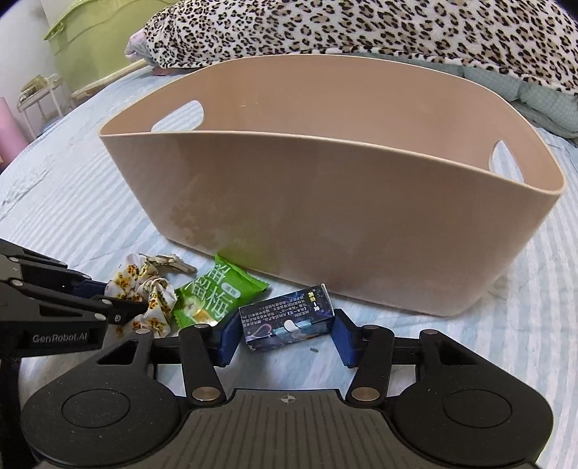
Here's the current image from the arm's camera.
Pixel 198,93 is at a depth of 24 cm.
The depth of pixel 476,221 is 9 cm.
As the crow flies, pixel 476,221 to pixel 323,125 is 23 cm.
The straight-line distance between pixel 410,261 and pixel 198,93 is 26 cm.
